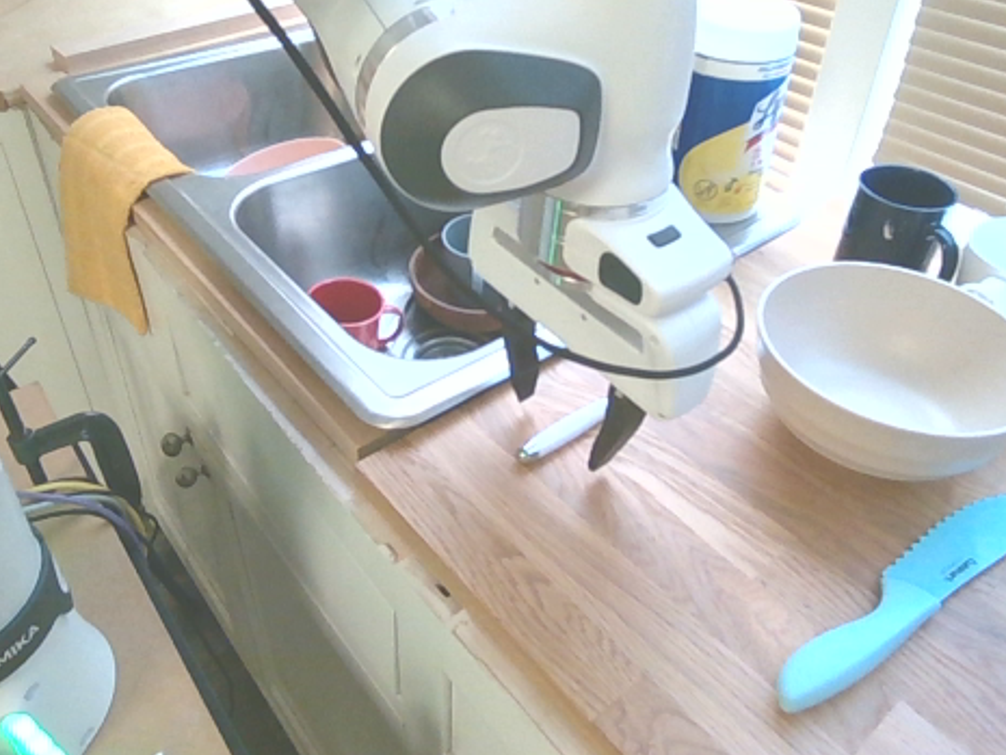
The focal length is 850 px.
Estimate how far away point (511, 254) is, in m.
0.573
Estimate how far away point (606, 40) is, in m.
0.404
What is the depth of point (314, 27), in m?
0.479
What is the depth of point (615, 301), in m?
0.481
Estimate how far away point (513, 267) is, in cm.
57.6
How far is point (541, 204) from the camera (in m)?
0.480
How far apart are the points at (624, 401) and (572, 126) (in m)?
0.203
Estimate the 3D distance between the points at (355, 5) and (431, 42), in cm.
8.7
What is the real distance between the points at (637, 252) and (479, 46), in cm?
14.4
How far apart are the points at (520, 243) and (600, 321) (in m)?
0.082
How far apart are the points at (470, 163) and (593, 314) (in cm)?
16.0
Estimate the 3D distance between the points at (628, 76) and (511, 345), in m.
0.260
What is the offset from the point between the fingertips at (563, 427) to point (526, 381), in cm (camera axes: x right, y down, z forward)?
-2.6, -3.2, 1.4
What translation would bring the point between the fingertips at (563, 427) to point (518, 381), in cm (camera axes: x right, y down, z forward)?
-3.3, -3.2, 1.1
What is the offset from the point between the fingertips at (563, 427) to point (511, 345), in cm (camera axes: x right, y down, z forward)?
-3.8, -6.1, 0.0
